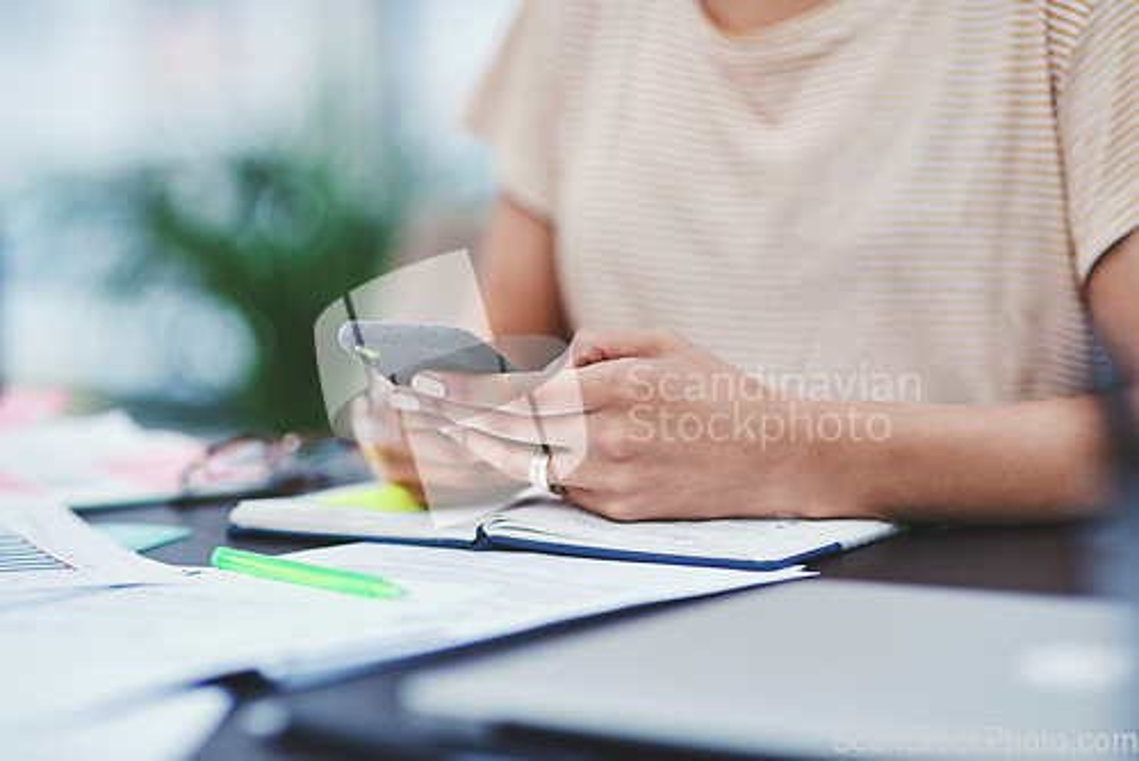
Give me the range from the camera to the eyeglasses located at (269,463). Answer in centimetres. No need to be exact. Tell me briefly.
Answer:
Estimated at 90 centimetres.
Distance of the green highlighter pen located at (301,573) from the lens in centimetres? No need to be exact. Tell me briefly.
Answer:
60 centimetres from the camera.
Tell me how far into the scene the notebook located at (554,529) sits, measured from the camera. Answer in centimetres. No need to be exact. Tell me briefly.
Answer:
Roughly 67 centimetres from the viewpoint.
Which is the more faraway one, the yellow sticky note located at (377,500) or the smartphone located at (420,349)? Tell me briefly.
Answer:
That would be the yellow sticky note.
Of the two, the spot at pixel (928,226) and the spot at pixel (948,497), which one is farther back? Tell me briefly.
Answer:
The spot at pixel (928,226) is the more distant one.
